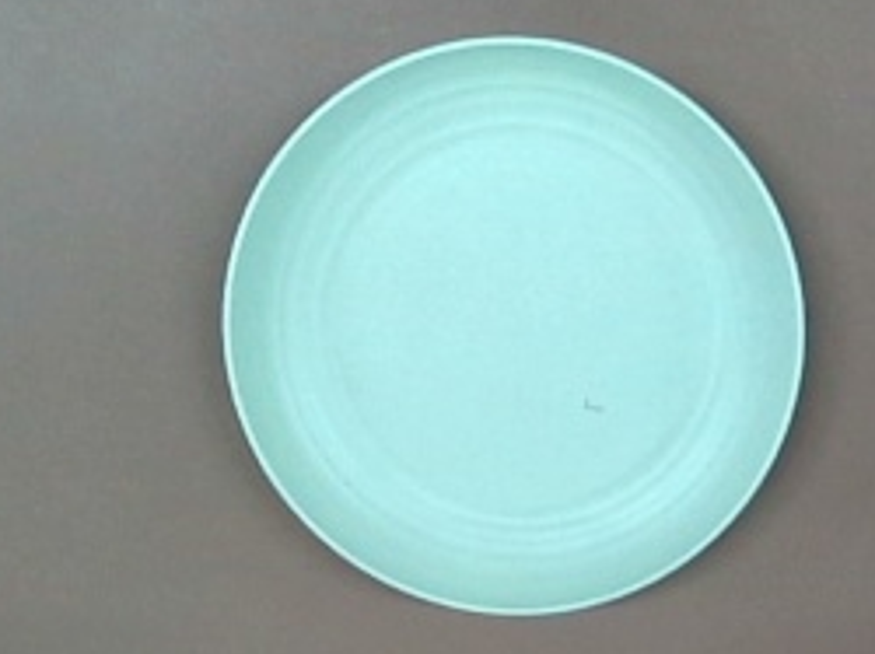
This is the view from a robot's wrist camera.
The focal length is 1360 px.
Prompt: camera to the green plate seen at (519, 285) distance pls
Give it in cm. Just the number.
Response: 54.3

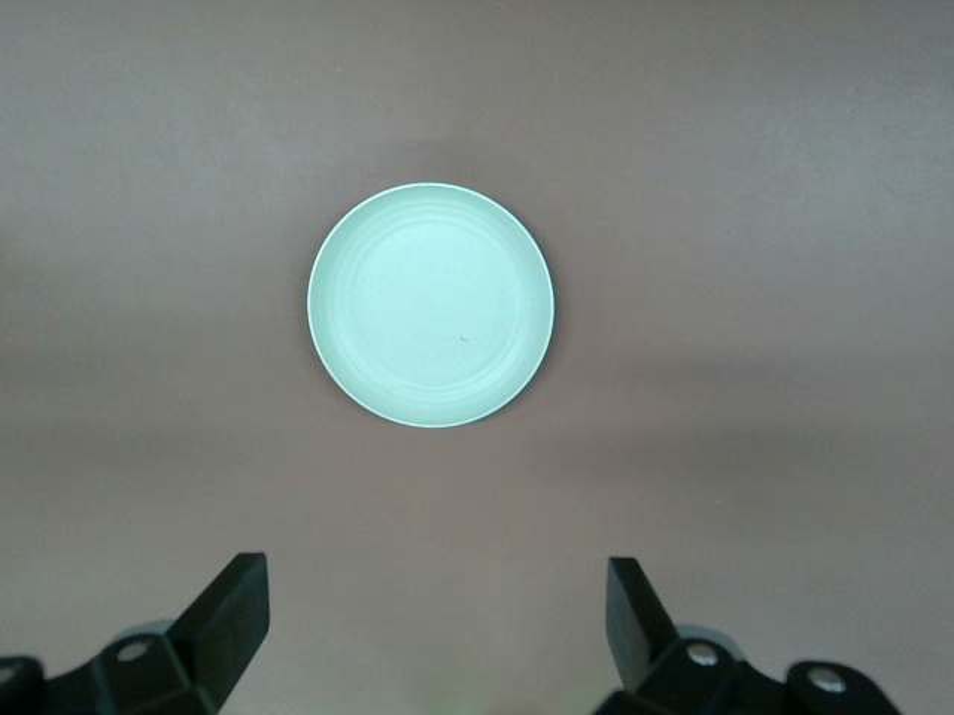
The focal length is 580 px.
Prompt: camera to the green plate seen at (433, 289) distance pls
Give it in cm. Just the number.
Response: 54.5

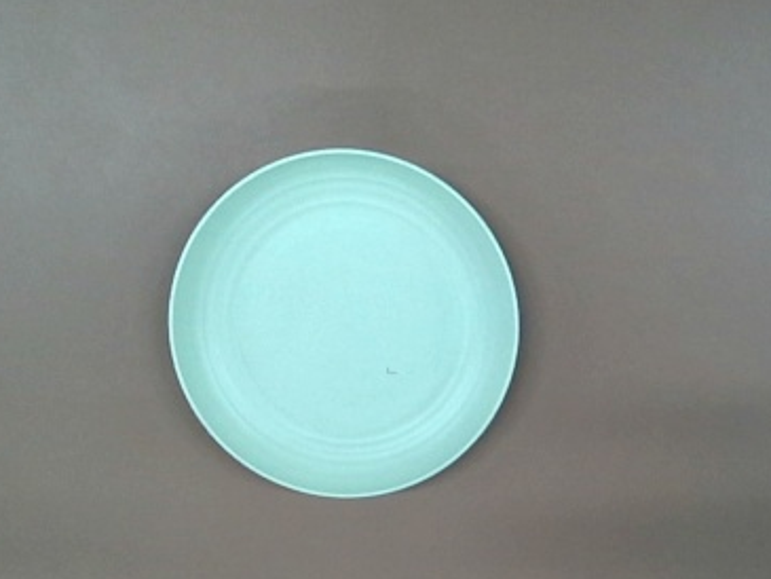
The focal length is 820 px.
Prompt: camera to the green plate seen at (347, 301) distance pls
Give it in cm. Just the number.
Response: 54.3

